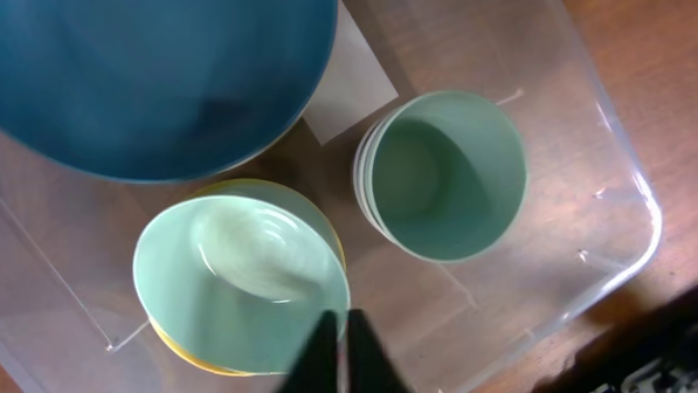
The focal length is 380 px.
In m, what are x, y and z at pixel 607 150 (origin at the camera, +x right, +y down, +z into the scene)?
(0.226, -0.040, 0.331)

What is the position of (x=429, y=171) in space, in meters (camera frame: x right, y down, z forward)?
(0.059, -0.018, 0.278)

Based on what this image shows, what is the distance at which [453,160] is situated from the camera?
0.802 feet

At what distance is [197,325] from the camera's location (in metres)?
0.236

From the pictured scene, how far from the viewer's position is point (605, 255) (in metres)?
0.340

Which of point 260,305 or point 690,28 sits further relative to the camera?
point 690,28

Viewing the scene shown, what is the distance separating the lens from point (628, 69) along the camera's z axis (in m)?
0.328

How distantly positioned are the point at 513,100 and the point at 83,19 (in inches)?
12.42

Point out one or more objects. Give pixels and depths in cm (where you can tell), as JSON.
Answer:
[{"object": "blue bowl", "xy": [146, 64], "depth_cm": 24.7}, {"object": "white label", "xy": [351, 83], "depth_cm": 28.9}, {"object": "yellow bowl", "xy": [197, 360]}]

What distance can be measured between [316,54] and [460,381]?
289mm

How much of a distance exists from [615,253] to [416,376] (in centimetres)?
21.0

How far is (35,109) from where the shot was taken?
0.700ft

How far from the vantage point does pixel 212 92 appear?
0.256 m

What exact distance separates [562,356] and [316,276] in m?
0.251

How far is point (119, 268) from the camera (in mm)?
277

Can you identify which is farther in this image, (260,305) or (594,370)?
(594,370)

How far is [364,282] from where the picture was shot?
307 millimetres

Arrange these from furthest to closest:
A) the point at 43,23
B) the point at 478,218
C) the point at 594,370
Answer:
the point at 594,370 > the point at 43,23 > the point at 478,218
